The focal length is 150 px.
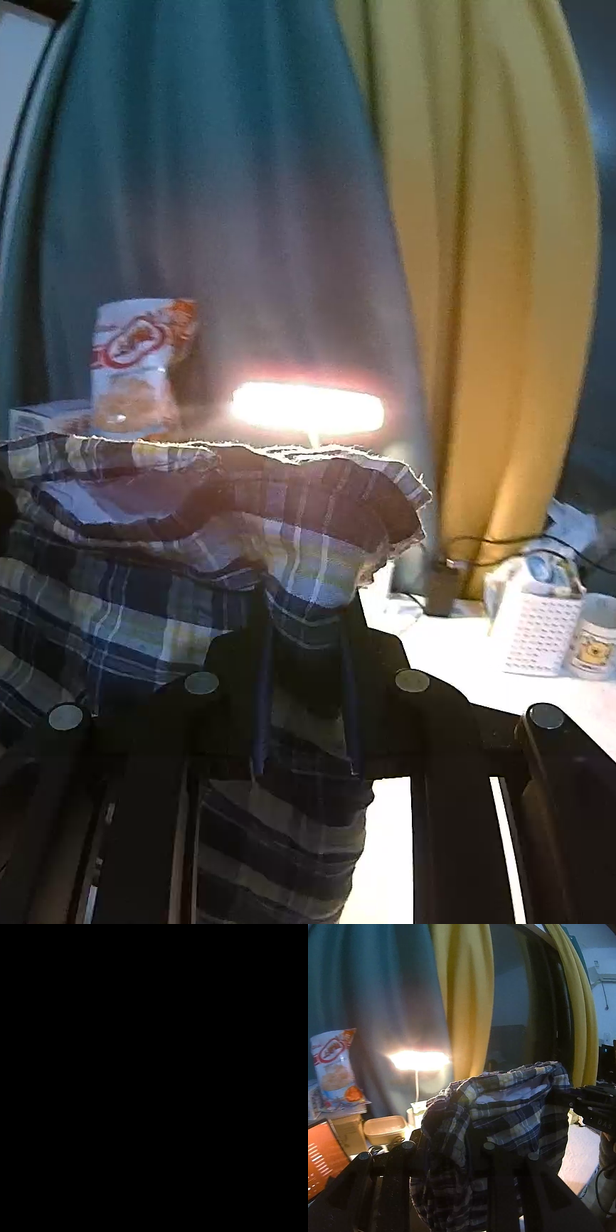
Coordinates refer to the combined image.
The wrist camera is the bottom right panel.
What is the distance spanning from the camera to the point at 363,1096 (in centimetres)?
43.9

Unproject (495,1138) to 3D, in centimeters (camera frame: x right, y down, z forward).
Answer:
(3.3, 5.8, 13.0)

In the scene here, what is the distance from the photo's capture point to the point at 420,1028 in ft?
1.488

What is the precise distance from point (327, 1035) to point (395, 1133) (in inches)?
17.39

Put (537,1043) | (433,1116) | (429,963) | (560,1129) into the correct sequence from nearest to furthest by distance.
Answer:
(433,1116)
(560,1129)
(429,963)
(537,1043)

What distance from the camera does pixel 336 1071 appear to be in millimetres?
351

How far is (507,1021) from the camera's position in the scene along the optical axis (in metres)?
1.055

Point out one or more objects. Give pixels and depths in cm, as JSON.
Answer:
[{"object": "plaid pants", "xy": [511, 1113], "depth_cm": 14.2}]

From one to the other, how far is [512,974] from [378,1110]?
56.31 inches

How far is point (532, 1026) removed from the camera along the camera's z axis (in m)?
1.071

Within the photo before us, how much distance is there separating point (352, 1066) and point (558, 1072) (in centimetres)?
59.5

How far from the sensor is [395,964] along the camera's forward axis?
361 mm

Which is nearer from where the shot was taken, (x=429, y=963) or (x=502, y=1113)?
(x=502, y=1113)

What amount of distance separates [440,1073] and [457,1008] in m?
0.262

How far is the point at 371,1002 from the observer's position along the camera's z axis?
379 mm

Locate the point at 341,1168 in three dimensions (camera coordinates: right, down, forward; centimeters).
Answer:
(-31.7, 24.6, 23.0)

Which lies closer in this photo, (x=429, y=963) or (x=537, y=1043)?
(x=429, y=963)

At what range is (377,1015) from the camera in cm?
40.1
